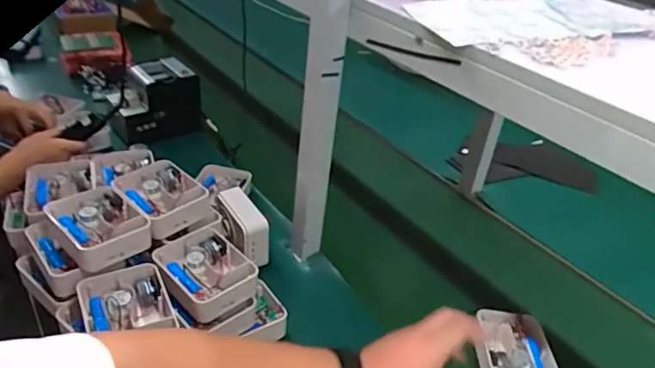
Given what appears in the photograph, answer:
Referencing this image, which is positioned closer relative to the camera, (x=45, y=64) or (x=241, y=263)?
(x=241, y=263)

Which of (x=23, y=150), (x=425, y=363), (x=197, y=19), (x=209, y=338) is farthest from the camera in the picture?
(x=197, y=19)

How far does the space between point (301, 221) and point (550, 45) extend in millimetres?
492

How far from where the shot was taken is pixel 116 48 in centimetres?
132.1

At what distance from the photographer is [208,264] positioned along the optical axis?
0.714 m

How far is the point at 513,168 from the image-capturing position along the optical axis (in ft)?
4.012

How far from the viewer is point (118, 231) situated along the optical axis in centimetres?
69.0

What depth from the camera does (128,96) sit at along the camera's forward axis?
1092mm

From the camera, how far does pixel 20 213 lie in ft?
2.718

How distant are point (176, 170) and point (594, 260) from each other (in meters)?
0.870

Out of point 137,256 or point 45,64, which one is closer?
point 137,256

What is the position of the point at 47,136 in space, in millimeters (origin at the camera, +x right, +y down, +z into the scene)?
(-536, -91, 1007)

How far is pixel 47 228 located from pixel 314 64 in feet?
1.457

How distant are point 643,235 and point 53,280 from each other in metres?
1.046

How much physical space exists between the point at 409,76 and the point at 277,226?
64.3 centimetres

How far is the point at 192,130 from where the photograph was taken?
1157 mm

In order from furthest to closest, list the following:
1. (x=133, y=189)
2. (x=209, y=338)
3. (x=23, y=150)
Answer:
(x=23, y=150) → (x=133, y=189) → (x=209, y=338)

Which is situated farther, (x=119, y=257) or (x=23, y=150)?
(x=23, y=150)

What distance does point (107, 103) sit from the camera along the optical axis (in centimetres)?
115.3

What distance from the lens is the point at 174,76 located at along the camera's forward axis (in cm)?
113.1

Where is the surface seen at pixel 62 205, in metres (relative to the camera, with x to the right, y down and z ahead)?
(-0.363, 0.029, 0.721)

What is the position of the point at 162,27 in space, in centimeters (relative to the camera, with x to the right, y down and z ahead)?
(-48.8, -46.2, 155.8)

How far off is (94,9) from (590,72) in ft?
4.457
